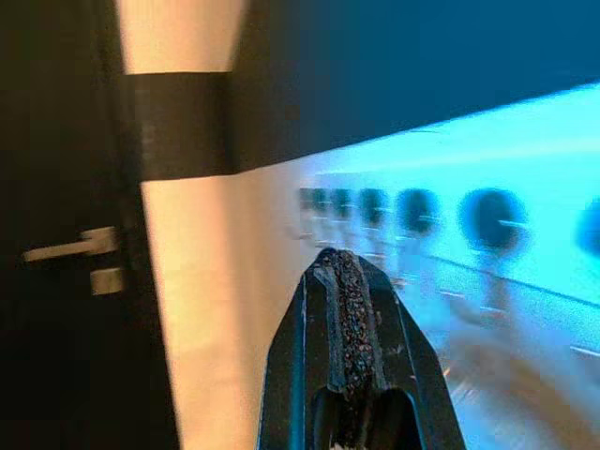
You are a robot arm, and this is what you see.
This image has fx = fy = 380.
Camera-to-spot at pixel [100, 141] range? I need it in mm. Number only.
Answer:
822
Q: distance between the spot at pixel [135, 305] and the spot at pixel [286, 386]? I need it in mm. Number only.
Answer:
890
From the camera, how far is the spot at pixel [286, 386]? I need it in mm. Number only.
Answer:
69
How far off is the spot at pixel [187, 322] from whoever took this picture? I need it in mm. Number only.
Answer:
852
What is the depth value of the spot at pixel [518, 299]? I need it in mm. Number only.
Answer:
115
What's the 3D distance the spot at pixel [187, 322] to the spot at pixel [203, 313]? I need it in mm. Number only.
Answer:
42
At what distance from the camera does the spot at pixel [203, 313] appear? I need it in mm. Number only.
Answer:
855
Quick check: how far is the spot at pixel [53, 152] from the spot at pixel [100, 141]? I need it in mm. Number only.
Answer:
98
